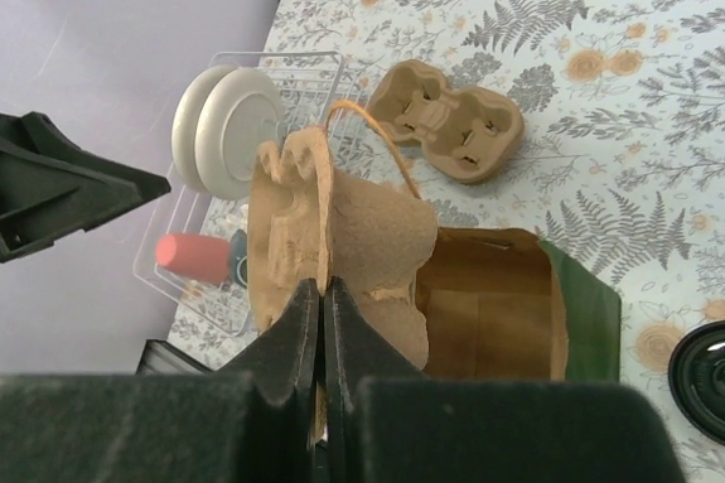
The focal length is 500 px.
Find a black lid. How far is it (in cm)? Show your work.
Location: (701, 354)
Edge pixels: (699, 328), (699, 429)
Apparent size = 429 − 328 = 101 px
Real size ≈ 7.0 cm
Distance = focal length × real size / apparent size = 500 × 7.0 / 101 = 34.7 cm
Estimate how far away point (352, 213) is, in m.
0.16
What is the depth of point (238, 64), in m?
0.97
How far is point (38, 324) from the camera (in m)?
0.78
